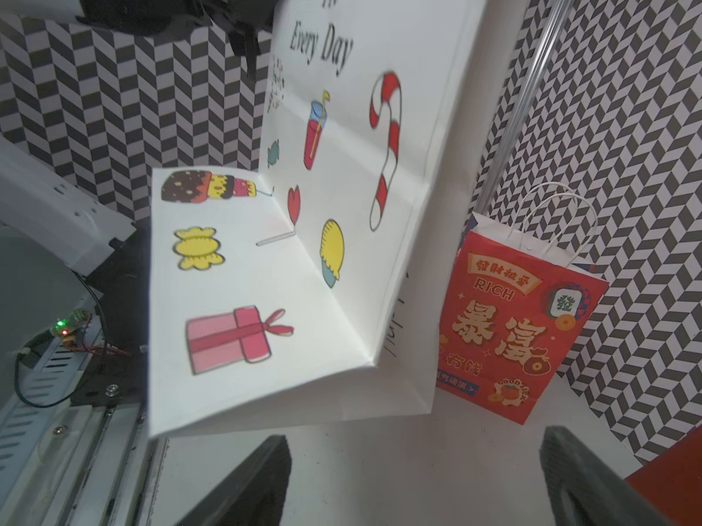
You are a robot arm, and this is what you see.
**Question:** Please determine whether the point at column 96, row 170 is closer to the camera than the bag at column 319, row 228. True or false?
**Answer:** False

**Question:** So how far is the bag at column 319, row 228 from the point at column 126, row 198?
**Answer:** ~651 mm

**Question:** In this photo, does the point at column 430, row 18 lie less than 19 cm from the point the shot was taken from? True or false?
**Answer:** True

